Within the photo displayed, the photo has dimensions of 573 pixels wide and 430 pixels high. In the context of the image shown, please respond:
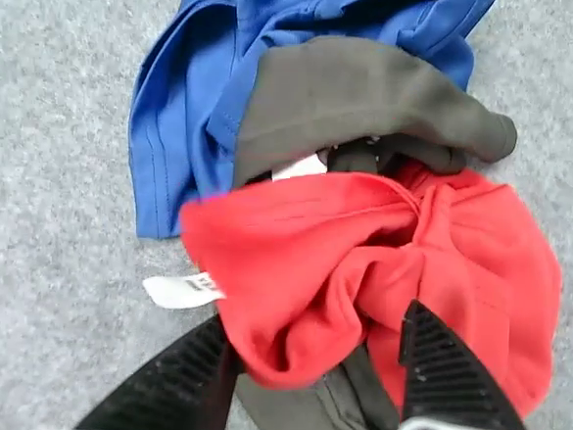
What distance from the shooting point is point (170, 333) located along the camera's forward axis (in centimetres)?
25.9

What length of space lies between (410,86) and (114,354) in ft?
0.700

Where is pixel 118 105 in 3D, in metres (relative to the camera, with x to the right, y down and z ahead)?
(-0.097, -0.063, 0.255)

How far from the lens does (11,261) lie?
0.251m

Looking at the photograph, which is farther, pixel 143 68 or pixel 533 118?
pixel 533 118

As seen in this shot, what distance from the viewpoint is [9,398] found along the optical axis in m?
0.252

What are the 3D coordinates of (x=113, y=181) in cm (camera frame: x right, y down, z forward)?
(-10.0, -1.9, 25.6)

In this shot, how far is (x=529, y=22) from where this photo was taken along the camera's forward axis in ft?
0.892

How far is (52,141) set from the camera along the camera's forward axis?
0.829ft

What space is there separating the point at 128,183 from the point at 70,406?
0.132 metres

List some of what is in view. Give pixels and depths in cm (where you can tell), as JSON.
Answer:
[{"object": "blue shirt", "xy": [203, 100], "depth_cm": 22.0}, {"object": "olive shirt", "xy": [358, 91], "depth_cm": 16.9}, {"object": "red shirt", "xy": [368, 266]}]

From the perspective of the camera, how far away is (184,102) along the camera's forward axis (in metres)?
0.227

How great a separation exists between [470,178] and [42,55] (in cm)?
24.2

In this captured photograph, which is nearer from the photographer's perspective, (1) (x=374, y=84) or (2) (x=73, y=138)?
(1) (x=374, y=84)

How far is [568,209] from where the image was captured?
27.0 centimetres

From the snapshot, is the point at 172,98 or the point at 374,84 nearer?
the point at 374,84

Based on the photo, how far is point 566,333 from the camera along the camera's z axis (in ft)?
0.898

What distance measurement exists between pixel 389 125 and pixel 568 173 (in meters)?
0.170
